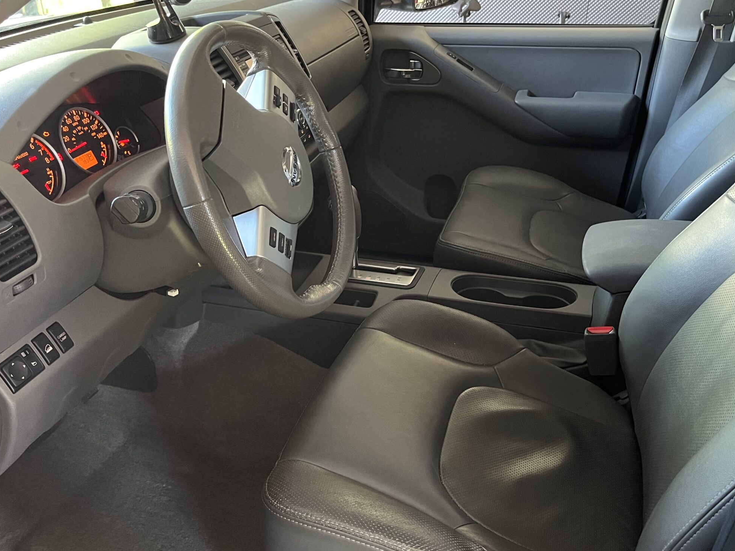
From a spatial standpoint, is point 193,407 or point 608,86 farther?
point 608,86

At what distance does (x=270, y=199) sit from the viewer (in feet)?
3.60

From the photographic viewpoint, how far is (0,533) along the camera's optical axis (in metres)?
1.52

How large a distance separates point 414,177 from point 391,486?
1.63 m

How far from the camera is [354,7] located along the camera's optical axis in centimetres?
234

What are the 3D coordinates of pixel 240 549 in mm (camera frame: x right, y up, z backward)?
(-262, -569, -1478)

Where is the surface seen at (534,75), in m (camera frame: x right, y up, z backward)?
(0.56, 0.67, -2.33)

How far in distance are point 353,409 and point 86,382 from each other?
1.51 feet

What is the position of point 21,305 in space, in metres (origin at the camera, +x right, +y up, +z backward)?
(-0.47, -0.04, -0.97)

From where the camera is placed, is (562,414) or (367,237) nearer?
(562,414)

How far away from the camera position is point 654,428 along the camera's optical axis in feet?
3.30

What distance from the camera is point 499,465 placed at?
1056 mm

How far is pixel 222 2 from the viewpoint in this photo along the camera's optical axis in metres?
2.09

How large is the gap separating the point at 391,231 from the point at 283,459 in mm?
1546

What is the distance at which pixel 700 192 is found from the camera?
147 centimetres

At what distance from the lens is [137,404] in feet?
6.17

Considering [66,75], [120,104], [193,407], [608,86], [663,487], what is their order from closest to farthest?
1. [663,487]
2. [66,75]
3. [120,104]
4. [193,407]
5. [608,86]

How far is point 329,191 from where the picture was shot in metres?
1.32

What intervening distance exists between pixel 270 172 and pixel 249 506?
0.83 meters

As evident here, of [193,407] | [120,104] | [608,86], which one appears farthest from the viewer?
[608,86]

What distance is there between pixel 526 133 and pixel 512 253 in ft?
2.31

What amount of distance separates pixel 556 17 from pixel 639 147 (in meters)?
0.54

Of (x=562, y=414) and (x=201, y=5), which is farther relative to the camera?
(x=201, y=5)
